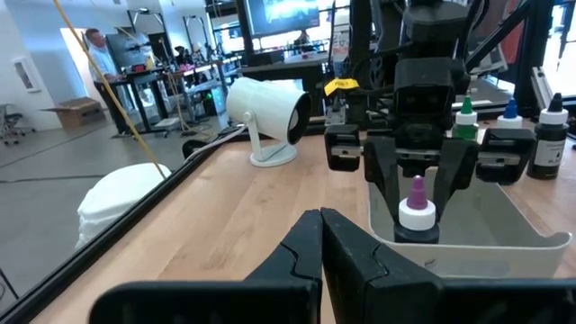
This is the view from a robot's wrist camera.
To get the purple-tipped bottle at <417, 229> closer to the gripper, should someone slide it left or right in the camera image?
Left

From the middle of the image, which direction, right or left, should a sideways sweep go so that it reaches the border having never met the green-tipped bottle at <464, 130>?
Left

The purple-tipped bottle at <417, 229> would vanish from the frame earliest under a pan in which direction, right or left?
Left

